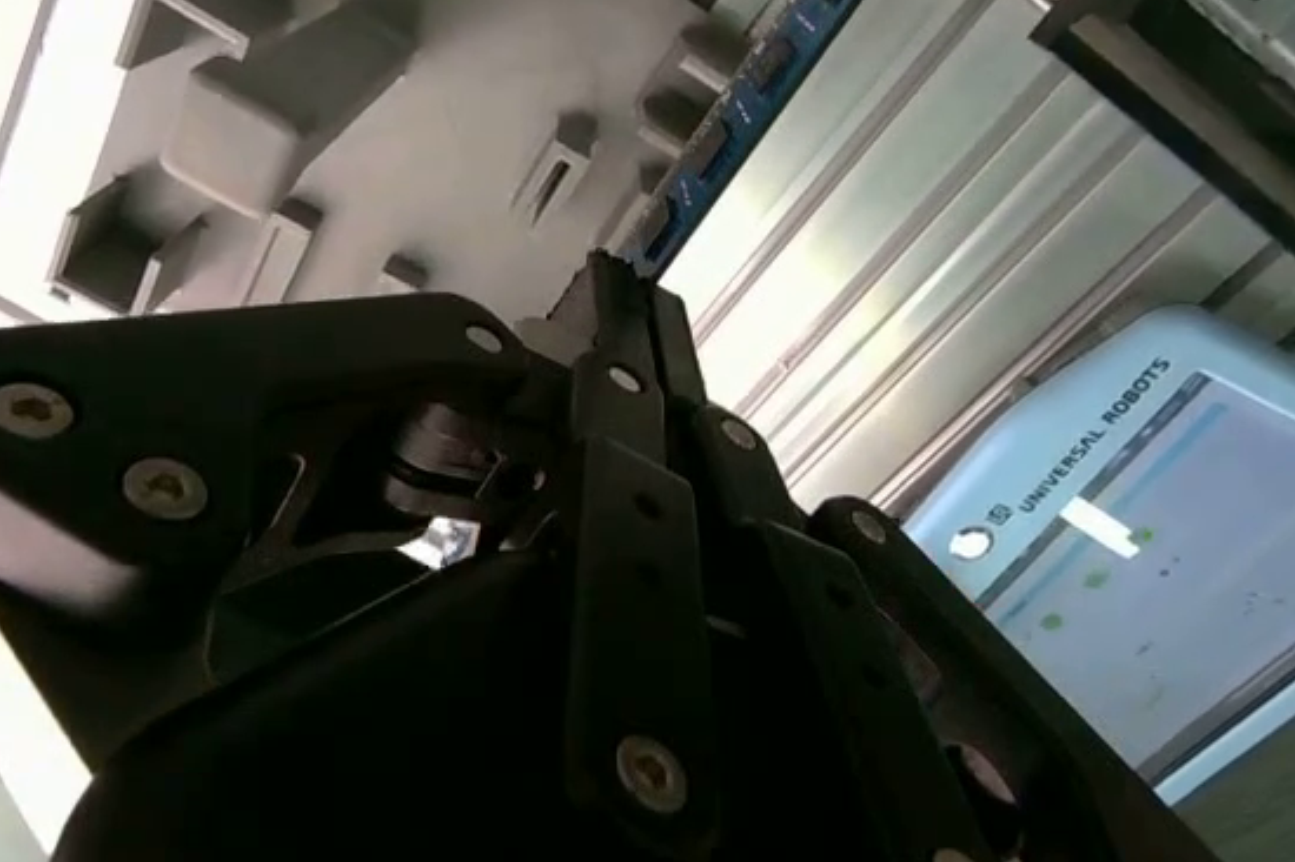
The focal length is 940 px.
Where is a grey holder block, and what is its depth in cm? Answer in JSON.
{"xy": [227, 1], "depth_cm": 30.6}
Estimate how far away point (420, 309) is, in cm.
11.5
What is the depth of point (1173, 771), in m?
0.47
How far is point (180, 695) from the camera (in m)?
0.07
